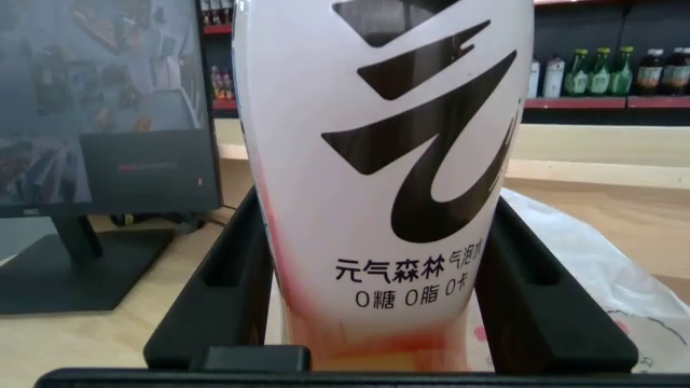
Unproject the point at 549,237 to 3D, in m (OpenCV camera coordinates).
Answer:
(0.153, 0.032, 0.255)

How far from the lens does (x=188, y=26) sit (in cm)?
41.3

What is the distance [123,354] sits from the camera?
387mm

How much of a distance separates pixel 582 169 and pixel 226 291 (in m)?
0.361

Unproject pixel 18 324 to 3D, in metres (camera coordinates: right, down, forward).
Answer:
(-0.409, 0.166, 0.444)

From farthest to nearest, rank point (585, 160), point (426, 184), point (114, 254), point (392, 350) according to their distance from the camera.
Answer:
point (114, 254) > point (585, 160) > point (392, 350) > point (426, 184)

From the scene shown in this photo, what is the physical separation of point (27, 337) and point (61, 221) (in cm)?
15.9

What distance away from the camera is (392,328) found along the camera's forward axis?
83 mm

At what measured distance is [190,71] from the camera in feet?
1.384

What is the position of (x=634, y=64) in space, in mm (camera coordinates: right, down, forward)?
(1307, -580, 1541)

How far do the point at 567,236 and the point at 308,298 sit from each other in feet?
0.791

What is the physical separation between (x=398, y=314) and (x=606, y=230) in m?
0.483

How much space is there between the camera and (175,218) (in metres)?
0.631

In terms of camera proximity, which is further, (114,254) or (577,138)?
(114,254)

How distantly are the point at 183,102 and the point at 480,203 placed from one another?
434mm

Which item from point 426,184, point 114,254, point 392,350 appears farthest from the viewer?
point 114,254

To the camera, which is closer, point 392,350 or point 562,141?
point 392,350

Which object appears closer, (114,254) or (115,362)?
(115,362)

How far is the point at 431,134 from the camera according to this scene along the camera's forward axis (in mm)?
61

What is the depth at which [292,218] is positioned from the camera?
0.073 metres

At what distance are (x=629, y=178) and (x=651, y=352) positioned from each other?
6.15 inches

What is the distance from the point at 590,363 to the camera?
6.3cm

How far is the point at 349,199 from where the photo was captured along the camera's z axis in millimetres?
67
